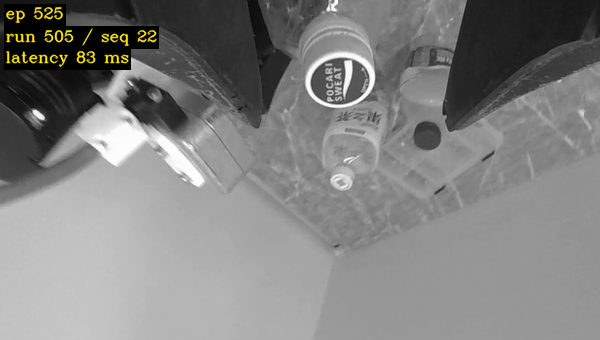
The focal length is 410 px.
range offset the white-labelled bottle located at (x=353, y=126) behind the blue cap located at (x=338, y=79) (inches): 15.6
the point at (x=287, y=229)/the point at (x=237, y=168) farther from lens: point at (x=287, y=229)
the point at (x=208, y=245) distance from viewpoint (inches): 33.4
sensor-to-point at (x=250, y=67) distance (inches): 5.0
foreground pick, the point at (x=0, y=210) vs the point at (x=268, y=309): point at (x=0, y=210)
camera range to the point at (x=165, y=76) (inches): 7.6
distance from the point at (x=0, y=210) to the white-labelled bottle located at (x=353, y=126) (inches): 21.4
